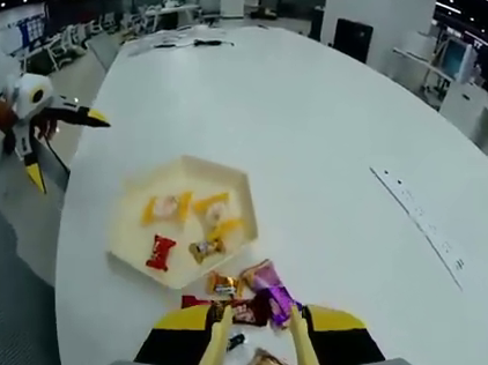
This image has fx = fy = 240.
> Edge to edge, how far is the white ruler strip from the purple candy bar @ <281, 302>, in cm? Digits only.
26.2
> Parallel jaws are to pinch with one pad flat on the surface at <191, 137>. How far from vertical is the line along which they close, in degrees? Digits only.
0
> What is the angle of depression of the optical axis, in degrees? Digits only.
45
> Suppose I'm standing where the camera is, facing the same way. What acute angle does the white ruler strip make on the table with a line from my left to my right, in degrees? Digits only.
70
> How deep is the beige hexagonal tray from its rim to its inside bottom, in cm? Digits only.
2.4
